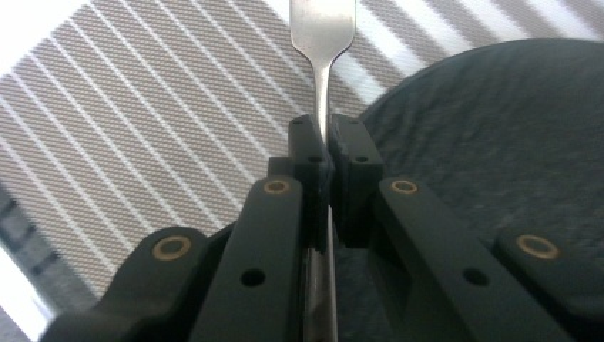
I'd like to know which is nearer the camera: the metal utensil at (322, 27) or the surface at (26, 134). The metal utensil at (322, 27)
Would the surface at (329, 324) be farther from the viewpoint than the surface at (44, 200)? No
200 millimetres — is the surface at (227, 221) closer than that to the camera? Yes
